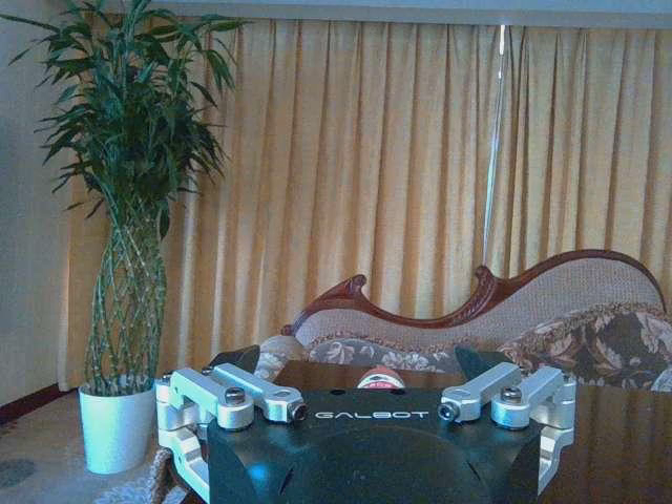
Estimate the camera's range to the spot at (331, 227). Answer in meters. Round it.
Roughly 2.43 meters.
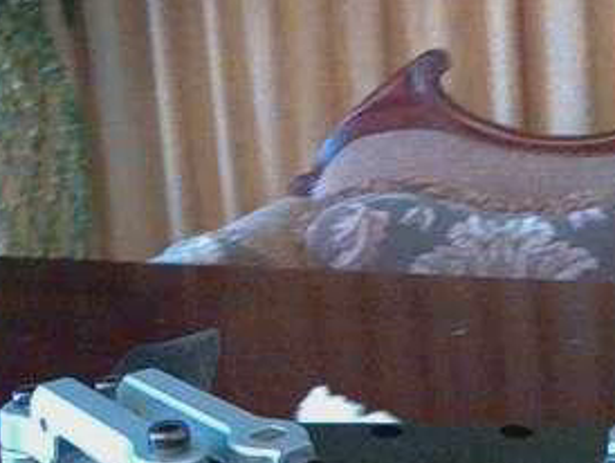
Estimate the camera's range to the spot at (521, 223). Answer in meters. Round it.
Roughly 1.53 meters.
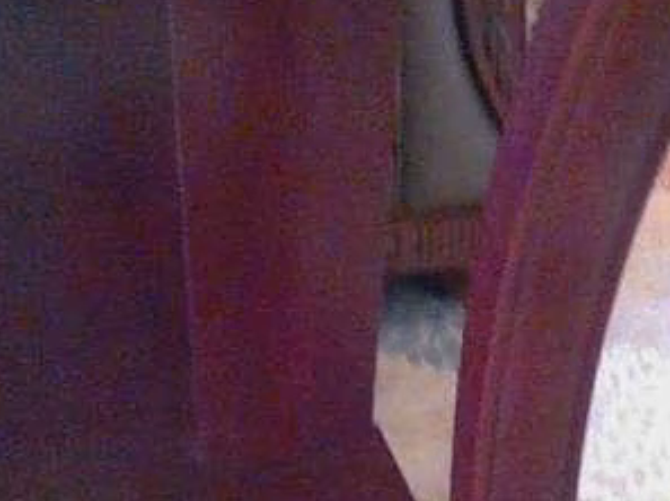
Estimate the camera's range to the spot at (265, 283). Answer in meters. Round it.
Roughly 0.79 meters.
